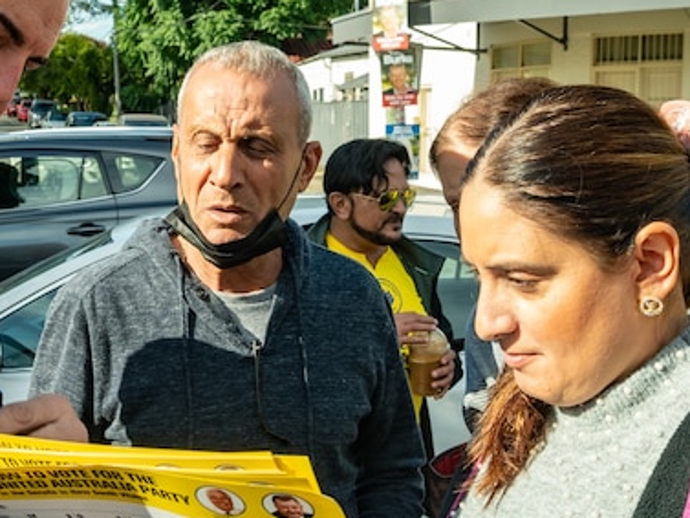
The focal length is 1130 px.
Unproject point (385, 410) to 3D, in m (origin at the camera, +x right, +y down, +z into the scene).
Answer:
(0.09, 0.34, 2.52)

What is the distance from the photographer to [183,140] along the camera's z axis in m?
2.53

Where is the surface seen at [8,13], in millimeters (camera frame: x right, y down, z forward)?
(-470, -343, 1551)

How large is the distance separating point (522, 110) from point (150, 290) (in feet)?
3.23

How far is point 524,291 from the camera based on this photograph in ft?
5.35

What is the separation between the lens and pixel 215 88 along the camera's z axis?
8.12 ft

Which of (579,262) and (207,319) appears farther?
(207,319)

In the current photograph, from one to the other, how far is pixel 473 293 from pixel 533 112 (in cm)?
327

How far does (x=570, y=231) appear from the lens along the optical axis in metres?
1.58

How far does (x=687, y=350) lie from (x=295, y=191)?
50.8 inches

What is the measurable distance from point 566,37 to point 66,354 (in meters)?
19.7

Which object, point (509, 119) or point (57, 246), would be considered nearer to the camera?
point (509, 119)

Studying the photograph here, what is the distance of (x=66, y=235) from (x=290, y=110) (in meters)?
6.08

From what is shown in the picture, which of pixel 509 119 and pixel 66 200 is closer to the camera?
pixel 509 119

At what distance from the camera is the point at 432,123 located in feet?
83.4

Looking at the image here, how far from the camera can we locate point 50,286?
444 cm

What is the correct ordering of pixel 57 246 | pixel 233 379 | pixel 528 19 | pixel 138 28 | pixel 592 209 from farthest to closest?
pixel 138 28, pixel 528 19, pixel 57 246, pixel 233 379, pixel 592 209

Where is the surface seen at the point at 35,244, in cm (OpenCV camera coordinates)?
(-230, -11, 821)

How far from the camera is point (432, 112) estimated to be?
25.6 meters

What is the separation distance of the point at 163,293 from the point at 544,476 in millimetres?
995

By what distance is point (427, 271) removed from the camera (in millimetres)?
4400

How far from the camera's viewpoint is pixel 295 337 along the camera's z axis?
2399mm

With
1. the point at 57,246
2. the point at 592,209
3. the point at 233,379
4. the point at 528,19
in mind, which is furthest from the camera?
the point at 528,19
